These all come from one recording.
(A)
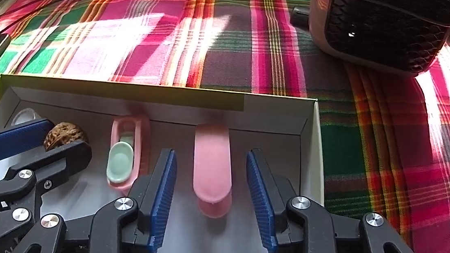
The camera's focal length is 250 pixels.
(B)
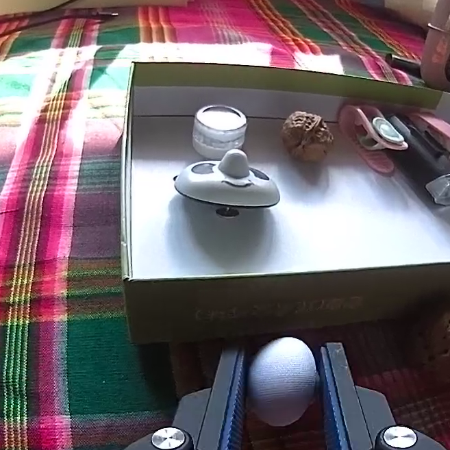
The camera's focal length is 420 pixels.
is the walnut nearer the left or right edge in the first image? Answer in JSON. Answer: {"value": "left"}
